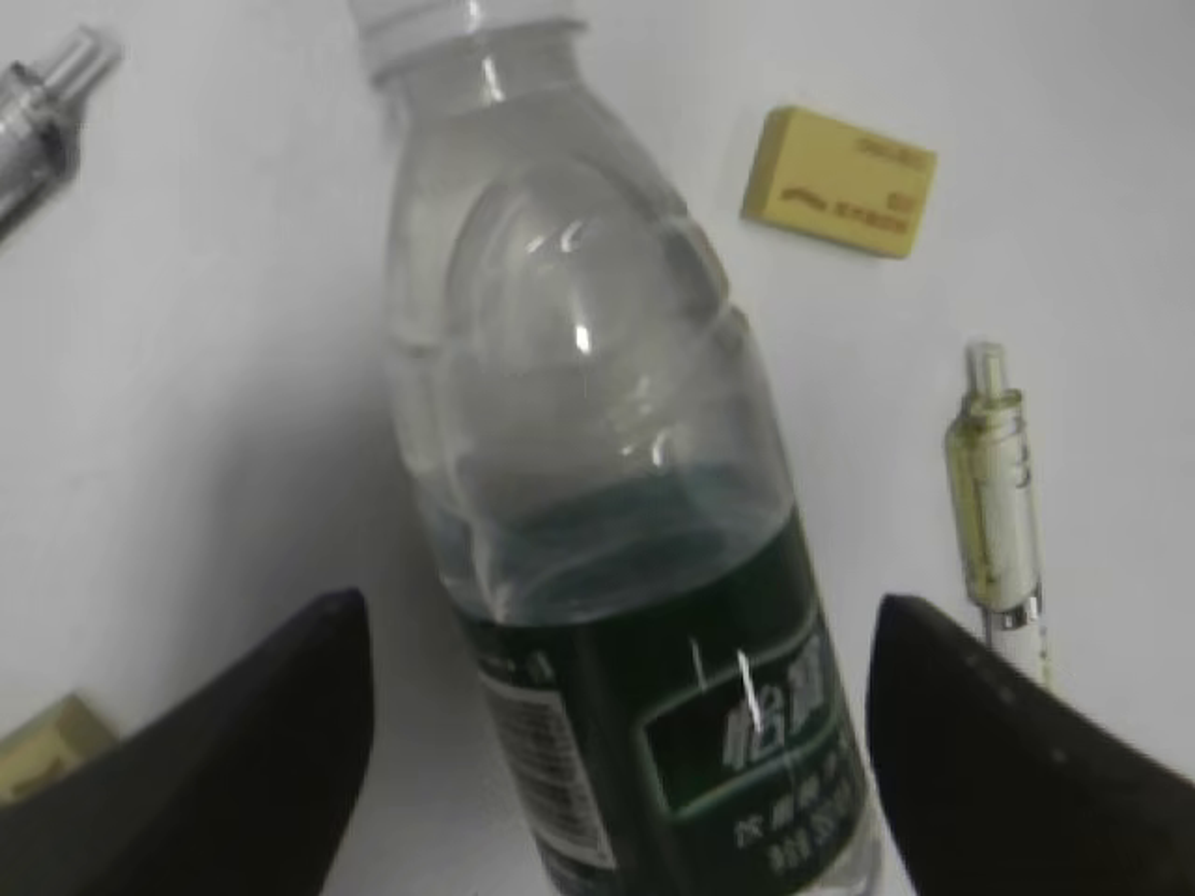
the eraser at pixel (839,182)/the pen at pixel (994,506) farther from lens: pen
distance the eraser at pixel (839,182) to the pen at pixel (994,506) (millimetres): 77
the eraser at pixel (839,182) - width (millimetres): 20
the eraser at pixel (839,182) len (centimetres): 3.2
